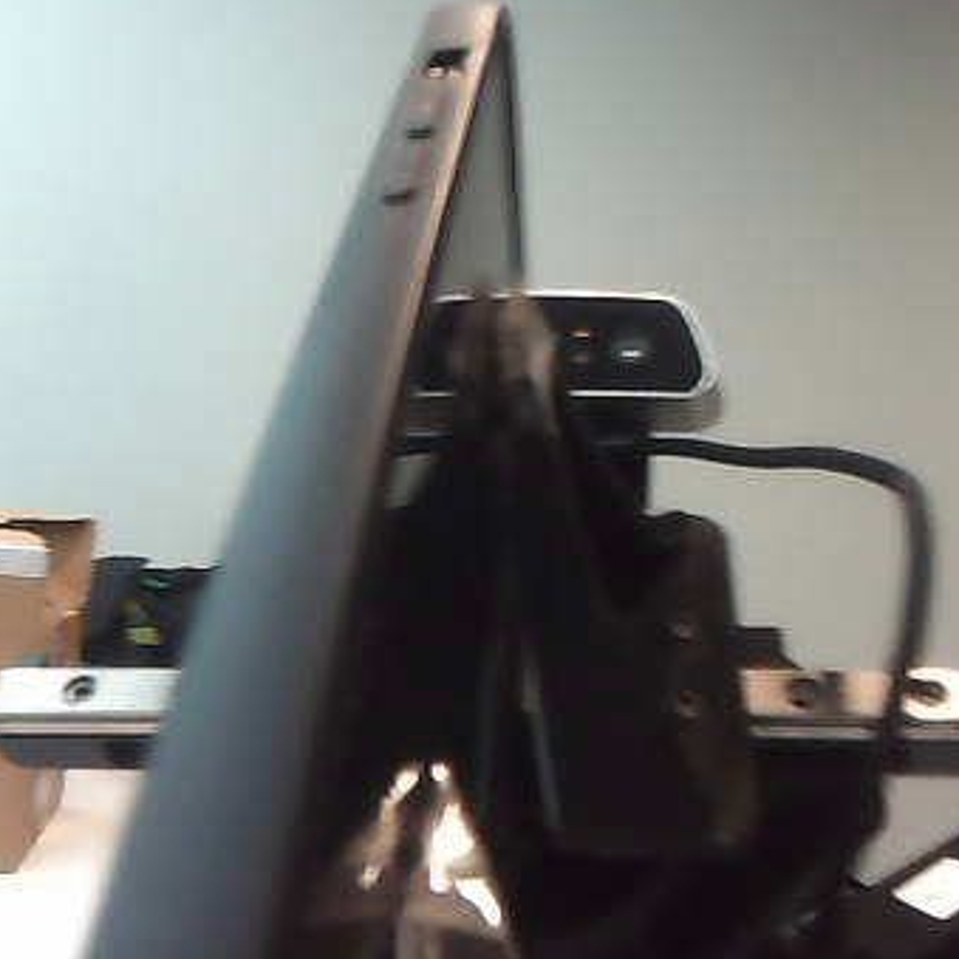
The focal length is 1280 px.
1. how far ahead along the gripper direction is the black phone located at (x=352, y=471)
Projected onto the approach axis, the distance from the fingertips to the black phone located at (x=352, y=471) comes to 1.2 centimeters.
